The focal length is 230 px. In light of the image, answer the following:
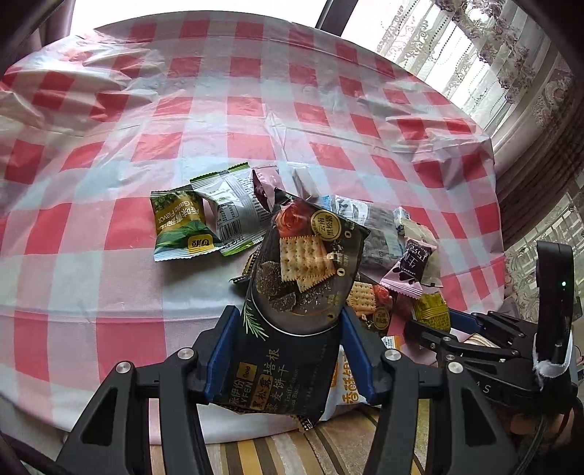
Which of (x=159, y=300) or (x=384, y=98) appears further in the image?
(x=384, y=98)

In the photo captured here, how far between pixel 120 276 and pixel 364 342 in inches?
6.58

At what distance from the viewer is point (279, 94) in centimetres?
32.0

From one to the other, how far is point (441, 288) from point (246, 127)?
326mm

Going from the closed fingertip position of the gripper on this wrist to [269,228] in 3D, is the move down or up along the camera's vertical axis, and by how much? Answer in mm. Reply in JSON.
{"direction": "up", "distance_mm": 48}

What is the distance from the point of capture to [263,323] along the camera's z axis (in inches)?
4.08

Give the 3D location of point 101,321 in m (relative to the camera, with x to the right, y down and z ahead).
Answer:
(-0.134, 0.049, 0.114)

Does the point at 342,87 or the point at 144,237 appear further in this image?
the point at 342,87

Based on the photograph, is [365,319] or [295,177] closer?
[365,319]

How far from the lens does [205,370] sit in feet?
0.226

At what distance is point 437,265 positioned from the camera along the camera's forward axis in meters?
0.229

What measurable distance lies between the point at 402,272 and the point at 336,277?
9.7 centimetres

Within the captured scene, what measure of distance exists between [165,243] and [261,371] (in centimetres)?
10.6

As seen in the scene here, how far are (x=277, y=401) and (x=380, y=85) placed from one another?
59.2 cm

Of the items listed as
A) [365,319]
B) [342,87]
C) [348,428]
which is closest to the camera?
[348,428]

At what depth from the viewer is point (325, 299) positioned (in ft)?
0.373

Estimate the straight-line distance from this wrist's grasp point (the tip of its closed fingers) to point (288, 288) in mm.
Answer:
26

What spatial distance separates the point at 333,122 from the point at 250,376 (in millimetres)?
384

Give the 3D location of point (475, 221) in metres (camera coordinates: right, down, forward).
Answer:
(0.369, -0.062, 0.327)

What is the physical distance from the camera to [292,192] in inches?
8.79

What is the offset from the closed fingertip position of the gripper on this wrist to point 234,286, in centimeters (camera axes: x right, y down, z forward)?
(-3.9, -1.0, 3.0)

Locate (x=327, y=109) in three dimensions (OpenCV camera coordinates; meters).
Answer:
(0.071, -0.260, 0.344)

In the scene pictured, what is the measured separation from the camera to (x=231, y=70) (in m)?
0.295

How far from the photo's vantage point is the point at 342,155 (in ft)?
0.970

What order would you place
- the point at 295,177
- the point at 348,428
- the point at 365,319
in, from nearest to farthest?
the point at 348,428, the point at 365,319, the point at 295,177

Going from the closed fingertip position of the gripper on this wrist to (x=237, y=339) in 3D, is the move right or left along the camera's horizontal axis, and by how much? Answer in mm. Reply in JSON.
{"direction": "left", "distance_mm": 24}

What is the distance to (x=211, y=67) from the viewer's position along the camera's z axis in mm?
282
